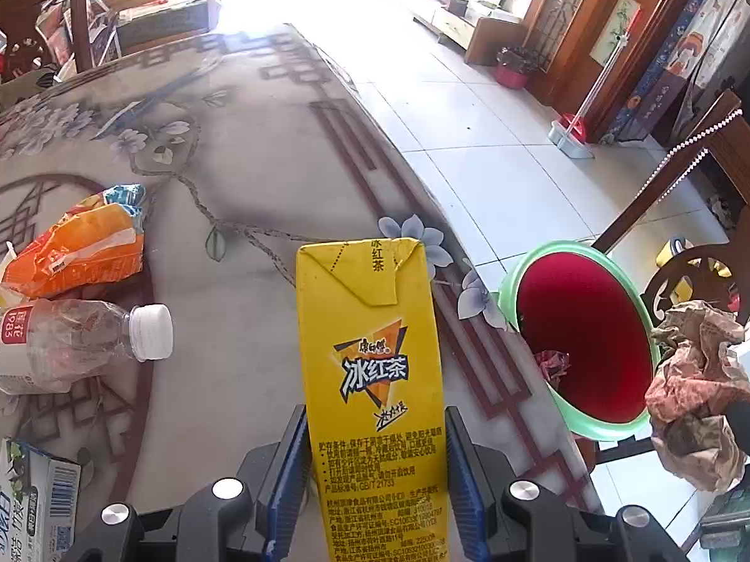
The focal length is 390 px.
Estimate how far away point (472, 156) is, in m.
1.550
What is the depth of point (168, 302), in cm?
23.9
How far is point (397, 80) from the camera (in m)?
1.768
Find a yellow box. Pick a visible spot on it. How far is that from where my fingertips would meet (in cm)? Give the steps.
Where the fingertips would meet: pixel (376, 423), depth: about 13.1 cm
Yellow box: pixel (364, 298), depth: about 10.3 cm
Forward = object depth - fingertip depth = 10.3 - 13.1 = -2.8 cm
Right of the fingertips: about -0.3 cm
Down from the fingertips: about -4.1 cm
Distance = sqrt(forward^2 + right^2 + down^2) = sqrt((-2.8)^2 + (-0.3)^2 + (-4.1)^2) = 5.0 cm
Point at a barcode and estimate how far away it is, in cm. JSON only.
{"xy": [69, 490], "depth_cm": 17.0}
